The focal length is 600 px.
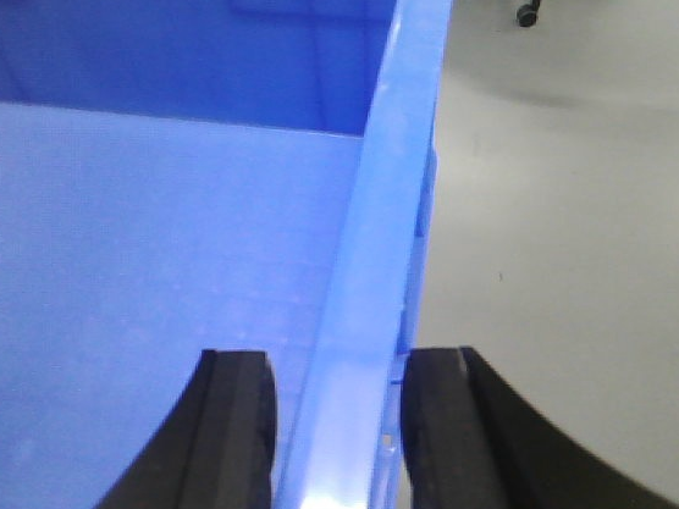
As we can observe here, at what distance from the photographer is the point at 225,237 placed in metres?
0.333

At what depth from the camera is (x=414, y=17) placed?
0.178m

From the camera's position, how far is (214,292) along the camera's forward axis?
30.4 centimetres

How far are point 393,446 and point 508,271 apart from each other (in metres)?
0.991

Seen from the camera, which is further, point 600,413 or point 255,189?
point 600,413

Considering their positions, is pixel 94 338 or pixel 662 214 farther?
pixel 662 214

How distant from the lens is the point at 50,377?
0.287m

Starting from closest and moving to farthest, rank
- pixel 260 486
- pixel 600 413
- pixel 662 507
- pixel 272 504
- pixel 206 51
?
pixel 662 507 < pixel 260 486 < pixel 272 504 < pixel 206 51 < pixel 600 413

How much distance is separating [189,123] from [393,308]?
0.266 meters

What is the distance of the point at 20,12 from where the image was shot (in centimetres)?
31.9

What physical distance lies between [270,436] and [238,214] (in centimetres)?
24.5

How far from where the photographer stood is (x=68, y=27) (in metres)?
0.323

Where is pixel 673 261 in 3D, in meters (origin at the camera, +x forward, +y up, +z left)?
(1.145, -0.013, -0.624)

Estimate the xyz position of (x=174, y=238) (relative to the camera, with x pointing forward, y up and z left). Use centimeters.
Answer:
(32.9, 0.9, 9.0)

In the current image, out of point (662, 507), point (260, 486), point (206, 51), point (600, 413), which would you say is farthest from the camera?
point (600, 413)

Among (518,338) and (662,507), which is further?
(518,338)

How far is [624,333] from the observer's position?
102.8 cm

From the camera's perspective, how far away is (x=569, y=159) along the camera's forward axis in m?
1.250

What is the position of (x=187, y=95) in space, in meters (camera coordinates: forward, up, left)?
(0.348, 0.093, 0.089)

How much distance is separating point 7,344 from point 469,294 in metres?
0.952

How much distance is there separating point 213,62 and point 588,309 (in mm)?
974

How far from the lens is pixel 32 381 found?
28.5cm

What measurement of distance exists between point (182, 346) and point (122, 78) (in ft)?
0.525
